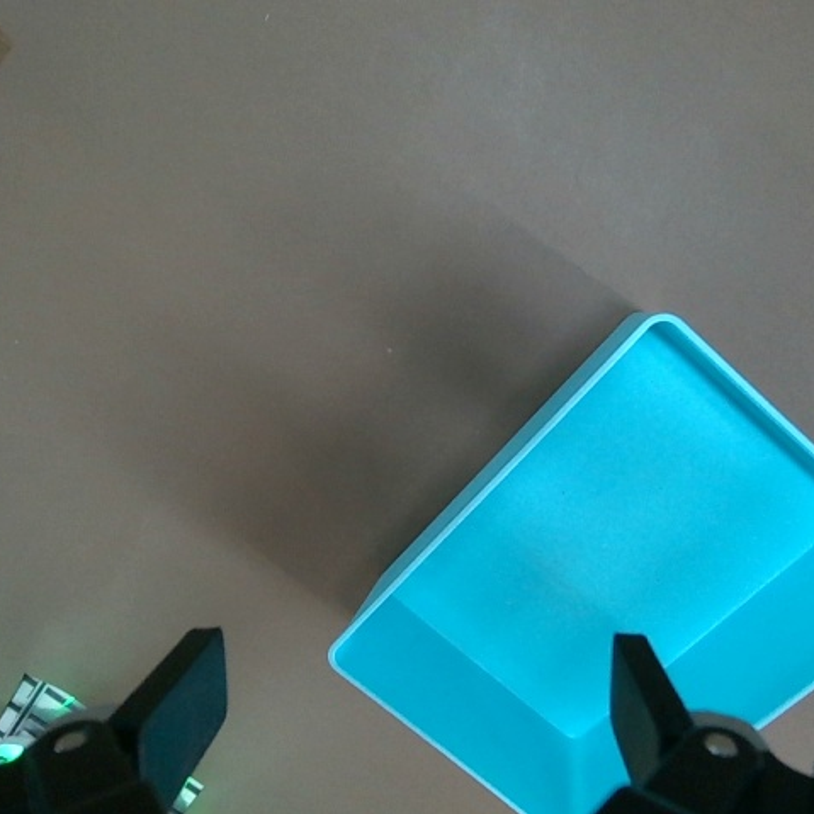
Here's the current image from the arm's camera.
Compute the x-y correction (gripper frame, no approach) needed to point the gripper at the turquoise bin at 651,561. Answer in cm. right by 15.5, down by 9.5
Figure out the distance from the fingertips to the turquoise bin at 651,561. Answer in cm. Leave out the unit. 37.6
